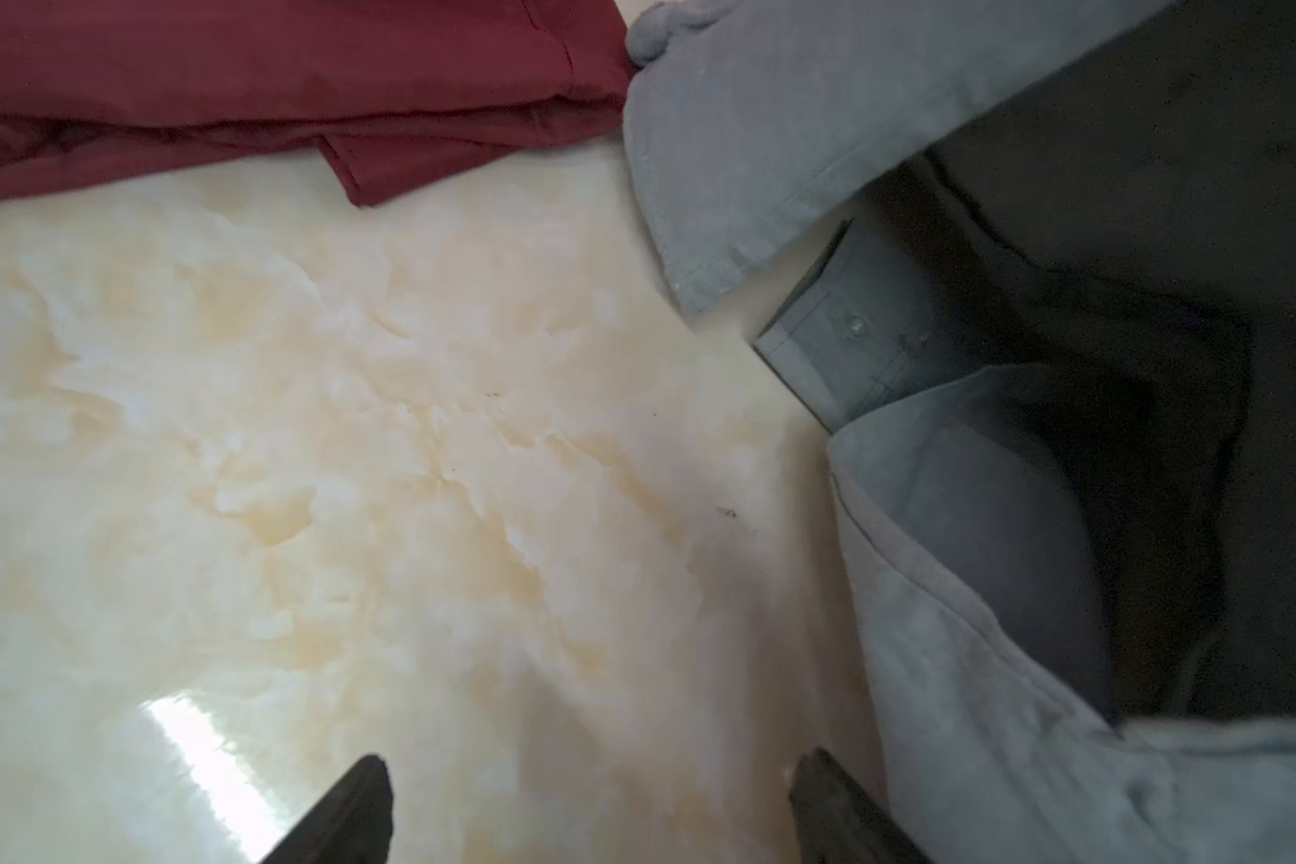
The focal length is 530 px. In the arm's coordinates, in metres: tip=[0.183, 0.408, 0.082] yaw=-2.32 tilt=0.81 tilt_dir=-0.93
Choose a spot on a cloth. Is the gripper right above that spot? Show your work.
Cloth: at (17, 97)
Where the gripper would land: (541, 738)
Offset right in the picture: about -0.159 m
Offset up in the picture: about 0.166 m
Picture right, in the arm's axes = (cos(yaw), sin(yaw)) = (cos(-2.32), sin(-2.32)) = (-0.681, -0.732)
Picture up, in the arm's axes = (-sin(yaw), cos(yaw)) = (0.732, -0.681)
Move = offset right * picture right + offset up * picture up = -0.159 * (-0.681, -0.732) + 0.166 * (0.732, -0.681) = (0.230, 0.003) m
Goal = tip + move = (0.183, 0.408) + (0.230, 0.003) = (0.413, 0.411) m
Length of the move = sqrt(0.230^2 + 0.003^2) = 0.230 m
Lined up (within 0.02 m)? 0.230 >= 0.02, so no
